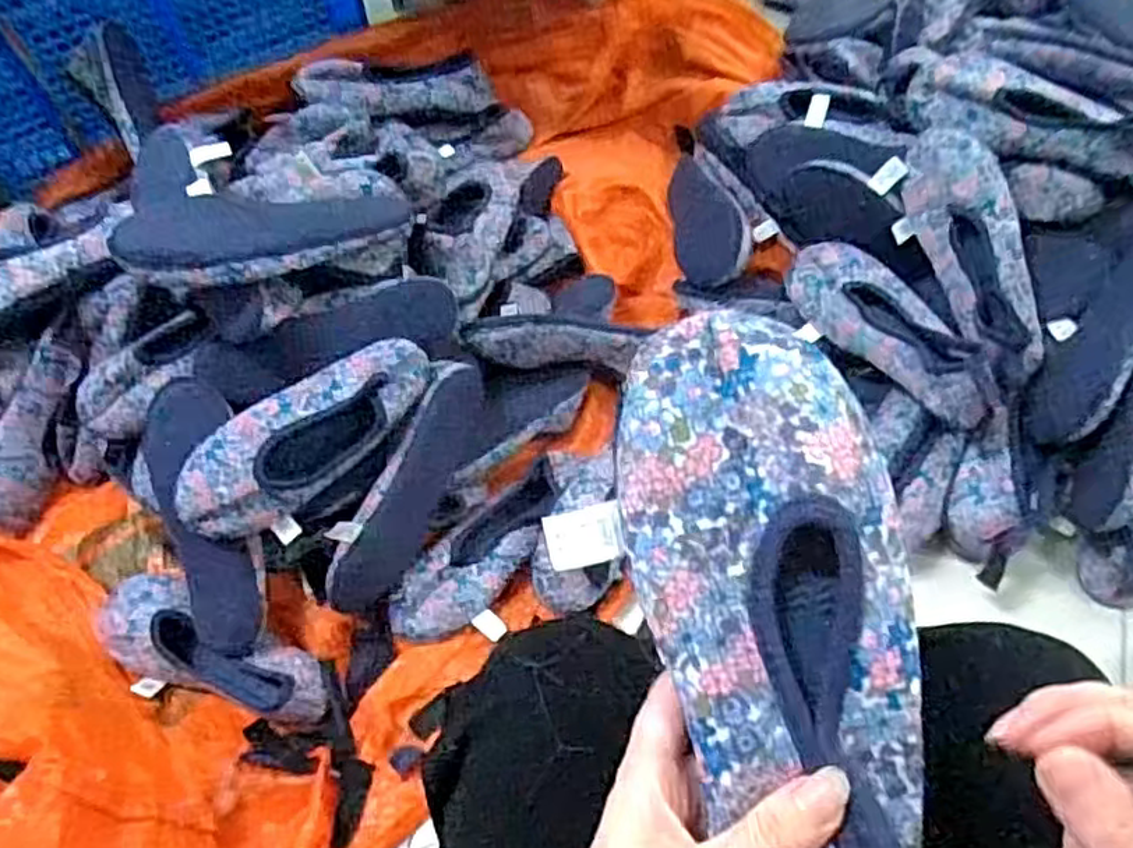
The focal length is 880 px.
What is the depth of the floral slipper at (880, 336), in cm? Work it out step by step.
Edge pixels: (798, 250), (994, 406)
True span parallel to the image plane ≈ 26.2 cm
Span in the image = sqrt((994 - 798)^2 + (406 - 250)^2) = 251 px
Distance = focal length * true span / span in the image = 880 * 26.2 / 251 = 91.9 cm
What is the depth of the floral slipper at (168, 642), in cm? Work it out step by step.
Edge pixels: (110, 594), (317, 722)
True span parallel to the image plane ≈ 23.4 cm
Span in the image = sqrt((317 - 110)^2 + (722 - 594)^2) = 243 px
Distance = focal length * true span / span in the image = 880 * 23.4 / 243 = 84.7 cm
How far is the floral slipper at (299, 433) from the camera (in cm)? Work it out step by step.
Edge pixels: (186, 524), (422, 348)
True span parallel to the image plane ≈ 27.6 cm
Span in the image = sqrt((422 - 186)^2 + (524 - 348)^2) = 294 px
Distance = focal length * true span / span in the image = 880 * 27.6 / 294 = 82.6 cm
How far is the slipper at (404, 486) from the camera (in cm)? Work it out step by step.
Edge pixels: (480, 370), (340, 611)
True span parallel to the image plane ≈ 27.7 cm
Span in the image = sqrt((480 - 340)^2 + (611 - 370)^2) = 279 px
Distance = focal length * true span / span in the image = 880 * 27.7 / 279 = 87.4 cm
